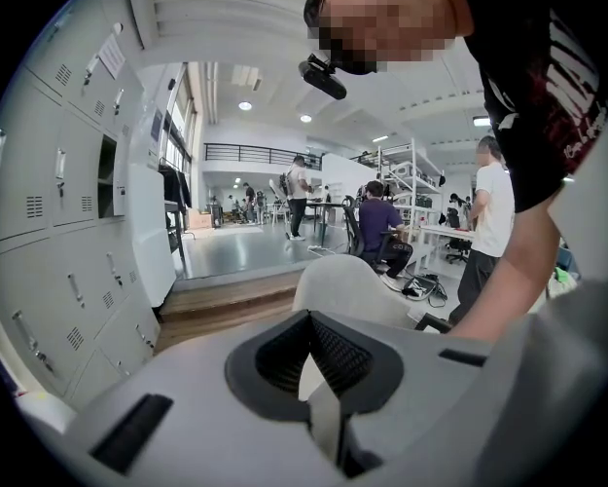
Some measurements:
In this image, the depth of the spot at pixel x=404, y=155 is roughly 6 ft.
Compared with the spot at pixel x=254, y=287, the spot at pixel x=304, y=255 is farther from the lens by 2 ft.
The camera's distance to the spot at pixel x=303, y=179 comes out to 8 ft.
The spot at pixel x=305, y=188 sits 8 ft from the camera.
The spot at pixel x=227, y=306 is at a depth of 3 ft.
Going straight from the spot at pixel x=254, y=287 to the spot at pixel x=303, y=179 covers 6 ft.
